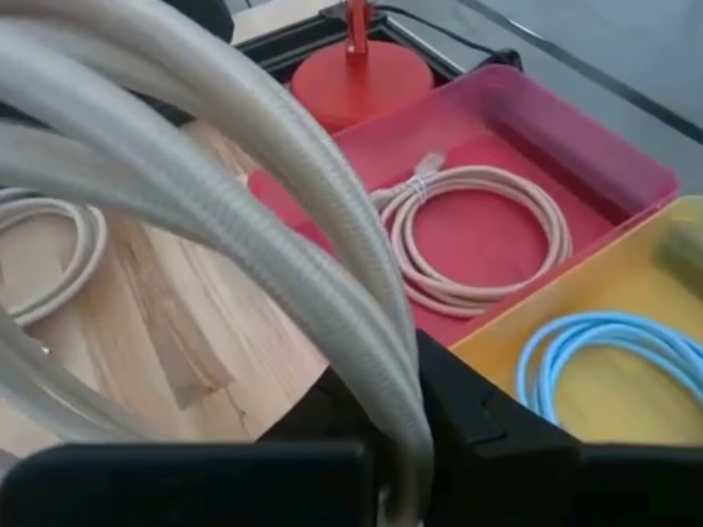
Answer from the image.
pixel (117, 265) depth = 39.3 centimeters
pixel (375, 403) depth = 6.6 centimeters
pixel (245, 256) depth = 6.2 centimeters
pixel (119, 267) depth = 39.3 centimeters
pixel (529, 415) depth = 6.7 centimeters
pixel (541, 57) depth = 205.3 centimeters
